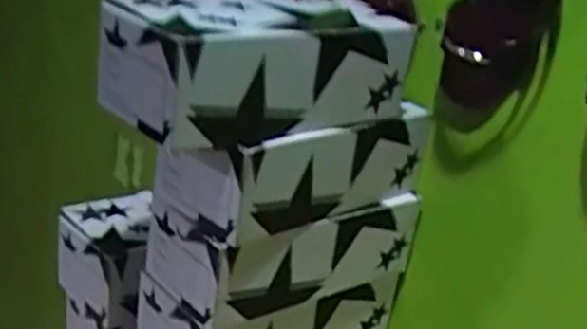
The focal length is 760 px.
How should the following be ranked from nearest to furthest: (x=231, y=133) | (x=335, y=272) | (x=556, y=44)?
1. (x=231, y=133)
2. (x=556, y=44)
3. (x=335, y=272)

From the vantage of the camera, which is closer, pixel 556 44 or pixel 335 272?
pixel 556 44

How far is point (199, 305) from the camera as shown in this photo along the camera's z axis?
70.4 centimetres

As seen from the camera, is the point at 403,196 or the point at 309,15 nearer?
the point at 309,15

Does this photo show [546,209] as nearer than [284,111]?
No

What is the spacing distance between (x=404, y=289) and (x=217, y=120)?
0.38 meters

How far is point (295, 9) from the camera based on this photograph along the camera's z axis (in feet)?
2.33

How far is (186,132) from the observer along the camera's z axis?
585 mm

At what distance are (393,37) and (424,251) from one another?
0.26 m

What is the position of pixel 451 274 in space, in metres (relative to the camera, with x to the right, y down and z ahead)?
(0.172, 0.120, 0.827)

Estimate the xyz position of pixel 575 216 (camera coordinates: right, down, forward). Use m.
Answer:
(0.256, 0.048, 0.695)

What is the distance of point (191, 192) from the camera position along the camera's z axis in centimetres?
66.8

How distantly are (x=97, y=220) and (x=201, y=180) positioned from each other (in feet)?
0.99

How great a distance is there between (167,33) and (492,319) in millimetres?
462

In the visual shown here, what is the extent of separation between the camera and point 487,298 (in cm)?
79.7

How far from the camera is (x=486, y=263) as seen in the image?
0.79 meters

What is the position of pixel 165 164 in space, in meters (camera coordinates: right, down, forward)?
(-0.109, 0.000, 0.641)

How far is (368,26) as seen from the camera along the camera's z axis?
2.339 feet

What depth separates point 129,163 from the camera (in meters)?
1.34

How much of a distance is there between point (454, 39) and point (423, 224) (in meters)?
0.22

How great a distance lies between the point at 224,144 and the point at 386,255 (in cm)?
27.9

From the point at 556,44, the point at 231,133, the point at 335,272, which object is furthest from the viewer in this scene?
the point at 335,272

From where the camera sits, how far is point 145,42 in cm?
56.5
